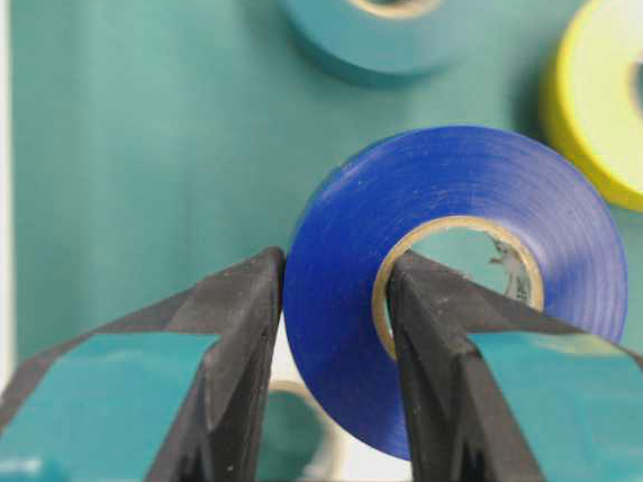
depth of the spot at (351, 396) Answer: 139 millimeters
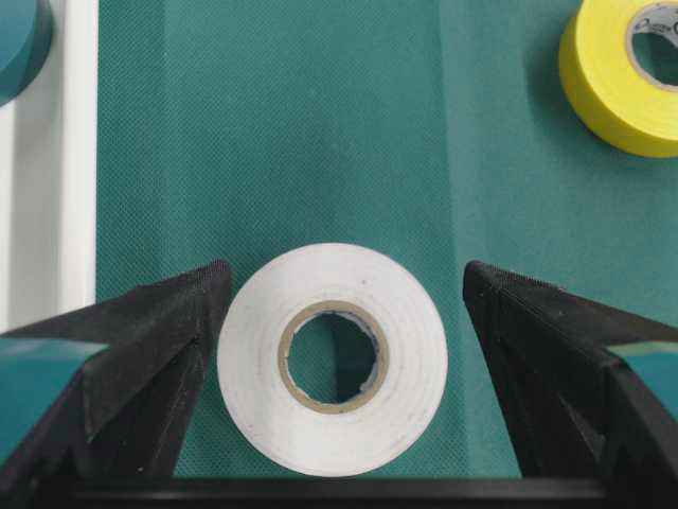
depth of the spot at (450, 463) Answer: 234 millimeters
